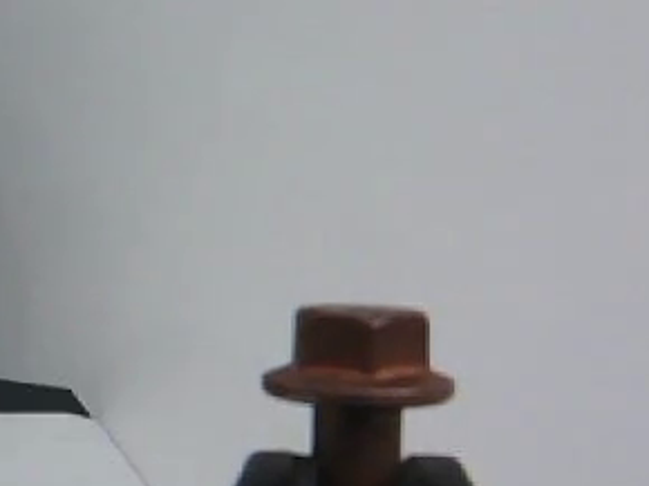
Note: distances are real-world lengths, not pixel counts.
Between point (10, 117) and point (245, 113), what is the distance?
224mm

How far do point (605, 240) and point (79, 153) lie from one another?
0.425 metres

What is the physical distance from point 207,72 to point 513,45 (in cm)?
24.1

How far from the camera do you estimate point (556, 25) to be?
666 millimetres

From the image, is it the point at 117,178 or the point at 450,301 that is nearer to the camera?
the point at 450,301

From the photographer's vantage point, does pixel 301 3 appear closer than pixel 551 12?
No

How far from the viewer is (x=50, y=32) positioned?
2.898 ft

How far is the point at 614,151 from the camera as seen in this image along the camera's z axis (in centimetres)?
64.4

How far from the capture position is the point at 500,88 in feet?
2.250

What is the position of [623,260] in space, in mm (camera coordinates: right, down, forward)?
(173, 10, 637)

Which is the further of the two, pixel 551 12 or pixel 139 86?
pixel 139 86

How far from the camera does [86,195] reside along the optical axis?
0.862 m

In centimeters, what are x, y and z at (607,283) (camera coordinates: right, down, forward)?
(16.5, 2.4, 64.2)

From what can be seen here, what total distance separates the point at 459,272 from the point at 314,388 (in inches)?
23.20

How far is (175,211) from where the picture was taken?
82.4 centimetres

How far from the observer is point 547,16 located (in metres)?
0.670

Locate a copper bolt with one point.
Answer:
[359, 357]

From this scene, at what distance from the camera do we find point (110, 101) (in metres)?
0.855
